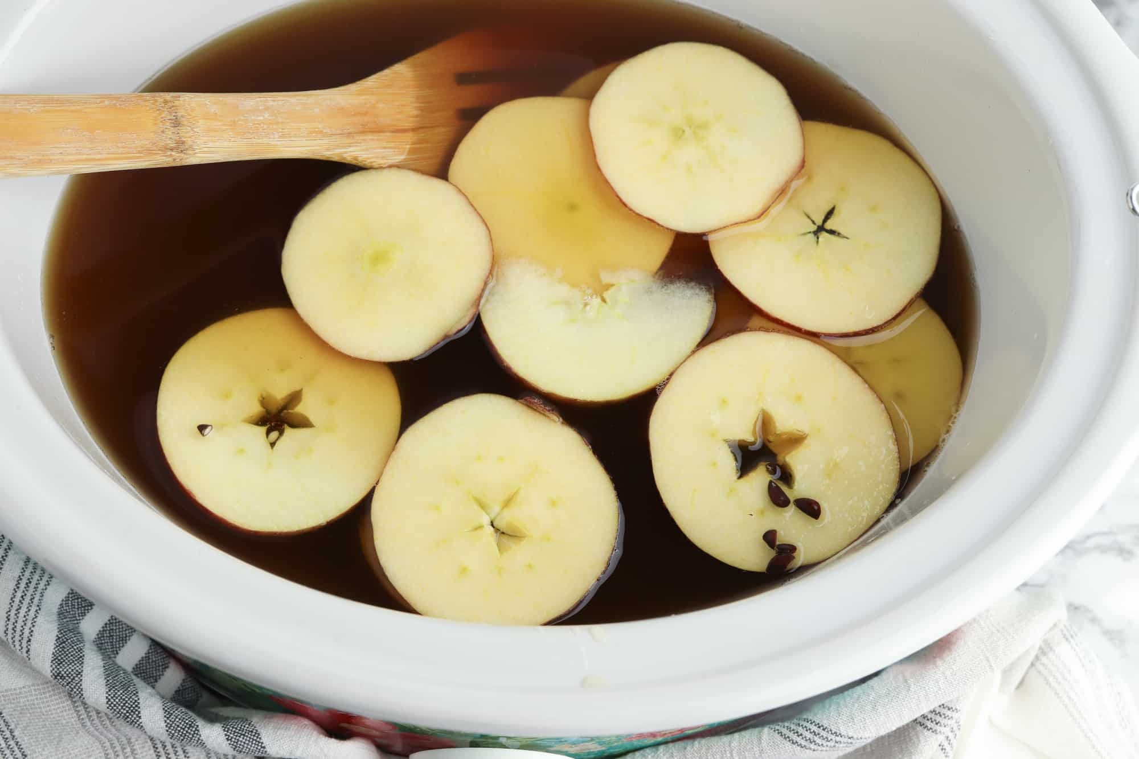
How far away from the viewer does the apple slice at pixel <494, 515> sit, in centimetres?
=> The apple slice at pixel <494, 515> sits about 38.7cm away.
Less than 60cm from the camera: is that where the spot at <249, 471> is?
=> yes
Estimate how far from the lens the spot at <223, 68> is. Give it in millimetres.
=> I'd estimate 467mm.
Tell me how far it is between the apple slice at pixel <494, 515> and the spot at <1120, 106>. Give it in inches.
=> Approximately 7.8in.
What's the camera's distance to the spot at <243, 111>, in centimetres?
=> Somewhere near 41.8cm.
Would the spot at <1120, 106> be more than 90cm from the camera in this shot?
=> no
